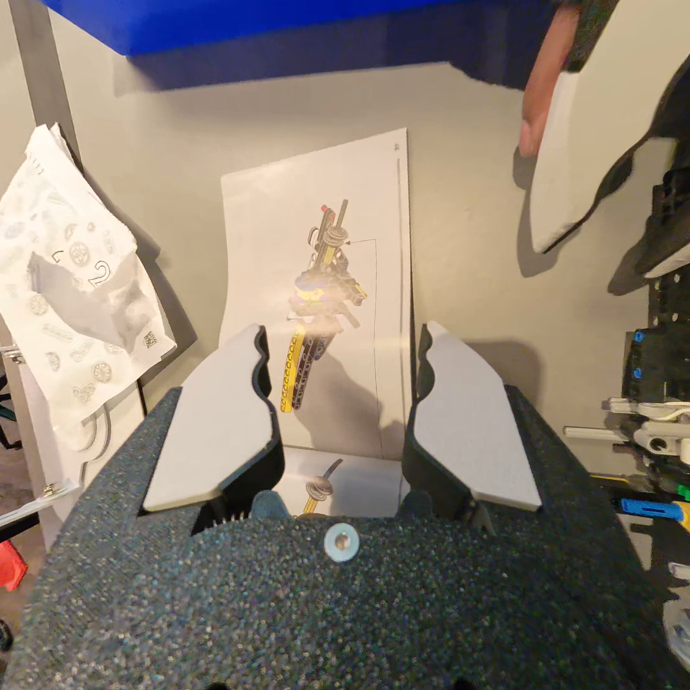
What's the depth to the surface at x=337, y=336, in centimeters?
17 cm.
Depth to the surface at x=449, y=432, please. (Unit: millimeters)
74 mm.
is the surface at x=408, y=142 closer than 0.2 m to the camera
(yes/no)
Yes.
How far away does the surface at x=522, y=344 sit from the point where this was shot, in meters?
0.15 m.
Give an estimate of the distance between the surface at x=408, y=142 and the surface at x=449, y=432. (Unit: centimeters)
16 cm.
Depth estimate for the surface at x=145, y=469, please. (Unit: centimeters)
7 cm.
